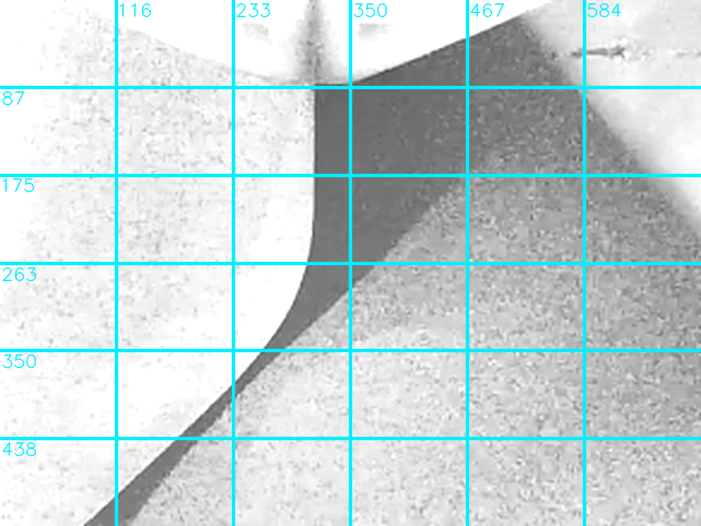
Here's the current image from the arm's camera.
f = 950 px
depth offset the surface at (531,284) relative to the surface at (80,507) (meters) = -0.02
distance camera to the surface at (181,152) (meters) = 0.11
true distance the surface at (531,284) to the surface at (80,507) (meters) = 0.06
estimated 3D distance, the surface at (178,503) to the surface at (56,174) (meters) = 0.04
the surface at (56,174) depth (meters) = 0.11
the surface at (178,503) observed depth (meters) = 0.11
